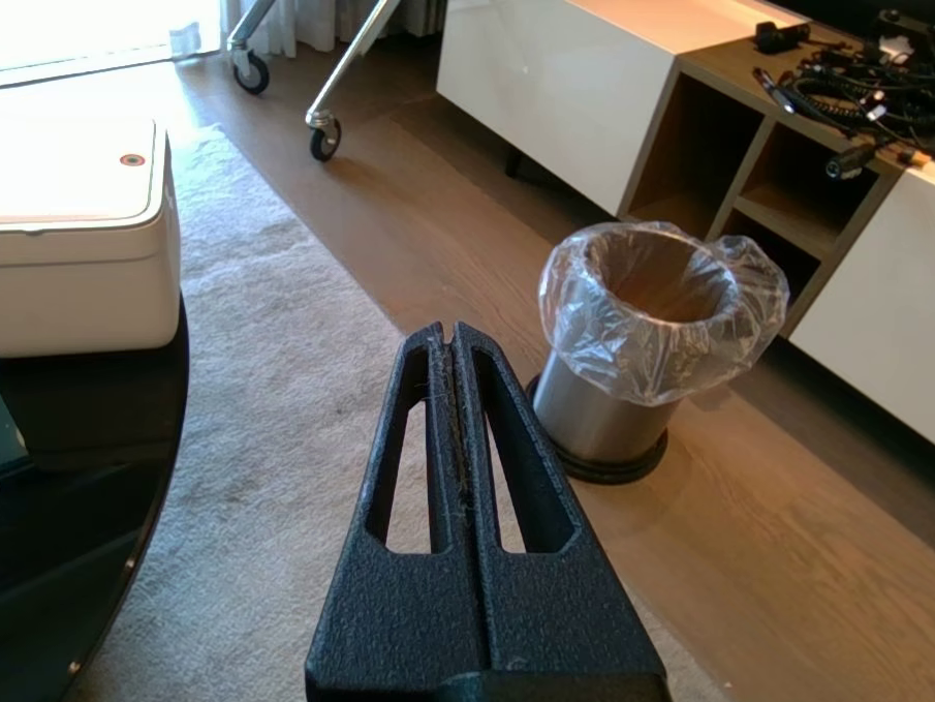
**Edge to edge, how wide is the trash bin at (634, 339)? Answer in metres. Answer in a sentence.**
The real width of the trash bin at (634, 339) is roughly 0.23 metres.

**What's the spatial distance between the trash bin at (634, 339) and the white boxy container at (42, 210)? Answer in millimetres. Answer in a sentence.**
The trash bin at (634, 339) and the white boxy container at (42, 210) are 611 millimetres apart.

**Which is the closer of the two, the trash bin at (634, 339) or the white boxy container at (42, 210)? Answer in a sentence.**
Between the trash bin at (634, 339) and the white boxy container at (42, 210), the one more in the foreground is the white boxy container.

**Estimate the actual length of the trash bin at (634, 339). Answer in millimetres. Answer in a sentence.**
The object referred to as the trash bin at (634, 339) is roughly 359 millimetres long.

